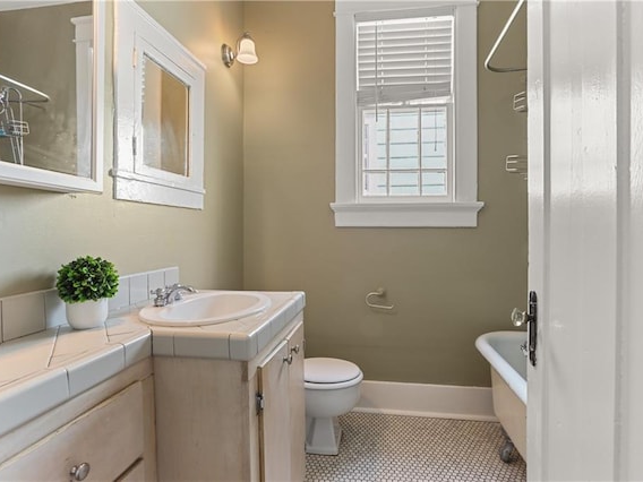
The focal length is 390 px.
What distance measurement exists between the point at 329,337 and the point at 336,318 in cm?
14

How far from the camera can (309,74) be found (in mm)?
2533

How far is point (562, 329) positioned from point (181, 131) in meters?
1.74

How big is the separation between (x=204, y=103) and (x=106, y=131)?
80 cm

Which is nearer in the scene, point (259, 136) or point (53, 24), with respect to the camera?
point (53, 24)

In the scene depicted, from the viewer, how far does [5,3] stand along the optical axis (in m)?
1.03

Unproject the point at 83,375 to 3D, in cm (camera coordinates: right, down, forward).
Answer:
(-49, 27, 80)

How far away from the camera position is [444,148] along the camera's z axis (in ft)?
8.02

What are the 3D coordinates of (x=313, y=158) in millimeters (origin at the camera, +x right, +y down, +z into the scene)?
(-55, -541, 2542)

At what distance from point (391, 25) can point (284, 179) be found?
1.20m

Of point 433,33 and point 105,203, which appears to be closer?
point 105,203

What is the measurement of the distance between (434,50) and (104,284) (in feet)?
7.47

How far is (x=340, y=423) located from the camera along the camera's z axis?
231 cm

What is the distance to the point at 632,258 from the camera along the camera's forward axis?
52cm

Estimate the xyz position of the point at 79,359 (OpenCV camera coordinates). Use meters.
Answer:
(-0.51, 0.25, 0.82)

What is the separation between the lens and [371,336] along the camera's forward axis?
2.50m

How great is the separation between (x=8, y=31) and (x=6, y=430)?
0.99 metres

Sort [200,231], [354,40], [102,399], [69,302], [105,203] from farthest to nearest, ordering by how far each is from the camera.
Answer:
1. [354,40]
2. [200,231]
3. [105,203]
4. [69,302]
5. [102,399]

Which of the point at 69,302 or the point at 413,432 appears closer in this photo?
the point at 69,302

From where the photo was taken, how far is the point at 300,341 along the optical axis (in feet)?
5.21

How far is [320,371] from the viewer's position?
80.5 inches

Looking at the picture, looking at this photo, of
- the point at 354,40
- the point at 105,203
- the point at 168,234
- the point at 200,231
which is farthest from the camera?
the point at 354,40

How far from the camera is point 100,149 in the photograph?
1304mm
